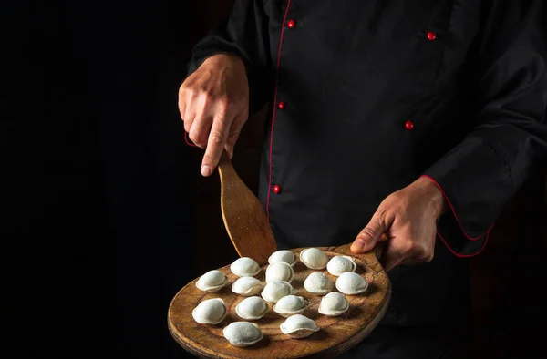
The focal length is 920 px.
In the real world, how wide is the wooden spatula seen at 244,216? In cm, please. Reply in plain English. The breadth of the wooden spatula seen at 244,216 is about 5.8 cm.
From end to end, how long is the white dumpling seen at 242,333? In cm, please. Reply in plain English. Lengthwise, the white dumpling seen at 242,333 comes in at around 4.7 cm.
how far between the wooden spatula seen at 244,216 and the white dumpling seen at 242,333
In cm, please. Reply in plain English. Measured in 3D, the distance from the wooden spatula seen at 244,216 to the white dumpling seen at 242,333 is 24.0 cm.
